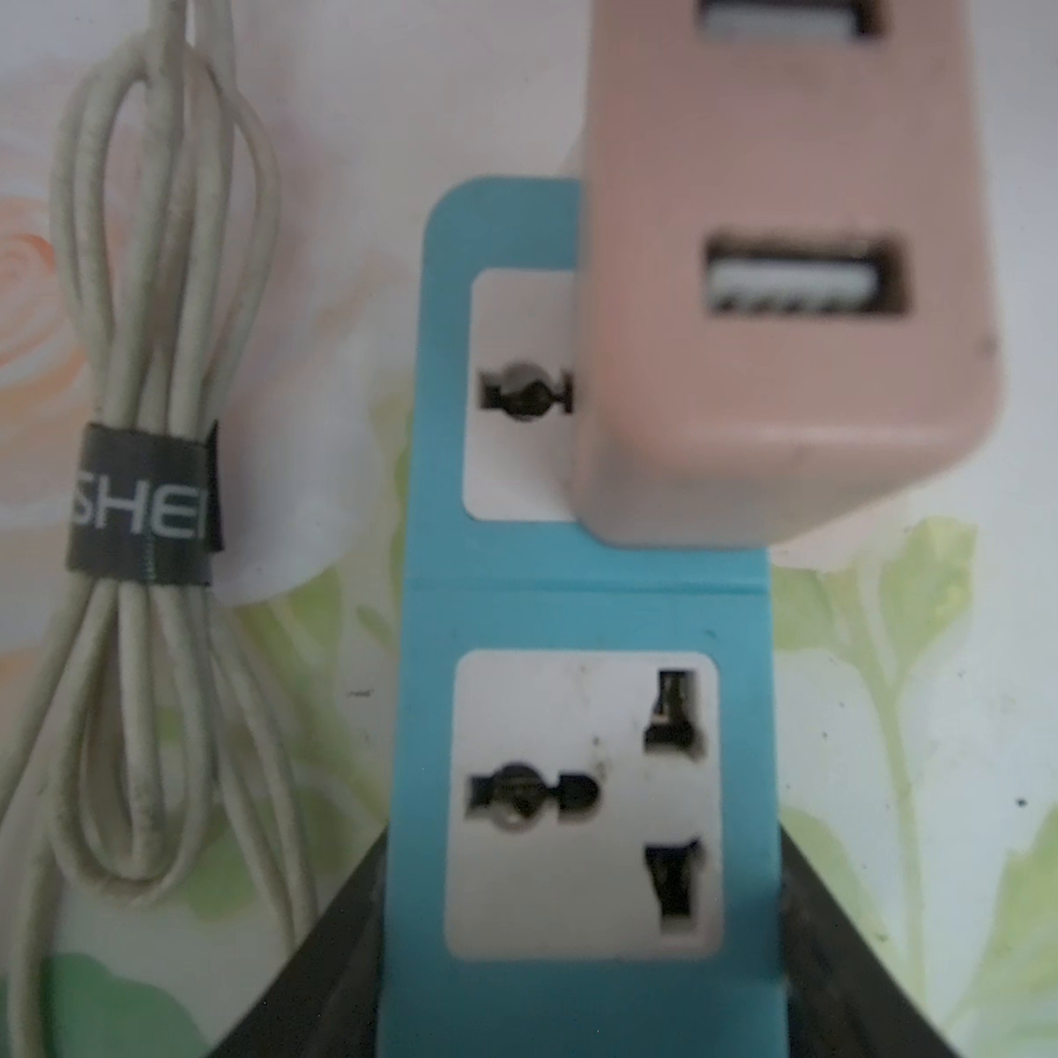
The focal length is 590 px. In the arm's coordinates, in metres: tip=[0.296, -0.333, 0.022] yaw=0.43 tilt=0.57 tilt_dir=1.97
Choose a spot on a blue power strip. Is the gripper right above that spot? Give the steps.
Blue power strip: at (509, 585)
Where the gripper would land: (588, 847)
Gap right in the picture ≈ -0.012 m
Gap up in the picture ≈ 0.039 m
Picture right, in the arm's axes = (cos(yaw), sin(yaw)) = (cos(0.43), sin(0.43)) = (0.909, 0.417)
Picture up, in the arm's axes = (-sin(yaw), cos(yaw)) = (-0.417, 0.909)
Move = gap right · picture right + gap up · picture up = -0.012 · (0.909, 0.417) + 0.039 · (-0.417, 0.909) = (-0.027, 0.030) m
Target = tip + move = (0.296, -0.333) + (-0.027, 0.030) = (0.269, -0.303) m
Distance to move = √((-0.027)² + 0.030²) = 0.040 m
Lined up (within 0.02 m)? 0.040 ≥ 0.02, so no
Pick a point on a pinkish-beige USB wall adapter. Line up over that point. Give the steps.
Pinkish-beige USB wall adapter: at (726, 200)
Where the gripper would land: (588, 847)
Gap right in the picture ≈ 0.010 m
Gap up in the picture ≈ 0.069 m
Picture right, in the arm's axes = (cos(yaw), sin(yaw)) = (cos(0.43), sin(0.43)) = (0.909, 0.417)
Picture up, in the arm's axes = (-sin(yaw), cos(yaw)) = (-0.417, 0.909)
Move = gap right · picture right + gap up · picture up = 0.010 · (0.909, 0.417) + 0.069 · (-0.417, 0.909) = (-0.020, 0.067) m
Target = tip + move = (0.296, -0.333) + (-0.020, 0.067) = (0.276, -0.266) m
Distance to move = √((-0.020)² + 0.067²) = 0.070 m
Lined up before the move (within 0.02 m)? 0.070 ≥ 0.02, so no
